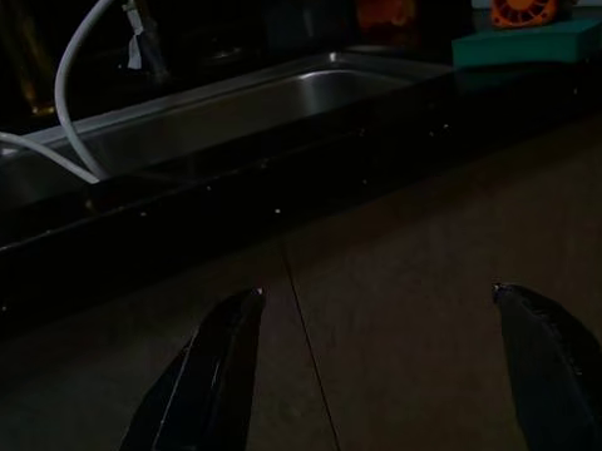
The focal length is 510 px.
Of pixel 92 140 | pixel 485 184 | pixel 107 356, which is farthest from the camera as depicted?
pixel 92 140

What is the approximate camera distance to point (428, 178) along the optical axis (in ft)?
1.386

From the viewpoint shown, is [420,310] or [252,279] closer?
[252,279]

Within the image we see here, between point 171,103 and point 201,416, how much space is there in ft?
2.411

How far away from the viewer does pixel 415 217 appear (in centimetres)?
43.4

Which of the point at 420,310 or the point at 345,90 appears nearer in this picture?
the point at 420,310

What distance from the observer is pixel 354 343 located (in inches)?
18.16

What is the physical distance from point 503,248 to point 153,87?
1.827ft

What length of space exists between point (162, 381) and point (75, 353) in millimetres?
322

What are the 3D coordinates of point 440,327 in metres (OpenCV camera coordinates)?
(0.138, 0.100, 0.497)

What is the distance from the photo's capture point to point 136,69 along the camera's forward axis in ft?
2.493

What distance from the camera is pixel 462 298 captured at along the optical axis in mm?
493

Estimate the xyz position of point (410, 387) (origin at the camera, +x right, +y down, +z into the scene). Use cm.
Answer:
(11.2, 16.5, 51.4)

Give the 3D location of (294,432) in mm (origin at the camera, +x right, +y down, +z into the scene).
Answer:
(-7, 192, 474)

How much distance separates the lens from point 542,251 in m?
0.513

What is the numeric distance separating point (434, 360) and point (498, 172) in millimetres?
200

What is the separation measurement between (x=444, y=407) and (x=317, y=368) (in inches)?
7.25

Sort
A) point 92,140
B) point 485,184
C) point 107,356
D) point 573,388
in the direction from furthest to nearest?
point 92,140, point 485,184, point 107,356, point 573,388

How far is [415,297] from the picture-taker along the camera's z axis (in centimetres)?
46.8

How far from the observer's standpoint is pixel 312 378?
45.8 centimetres

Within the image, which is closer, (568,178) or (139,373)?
(139,373)

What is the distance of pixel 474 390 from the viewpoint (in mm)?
558

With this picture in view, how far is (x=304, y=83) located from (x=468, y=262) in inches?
16.85
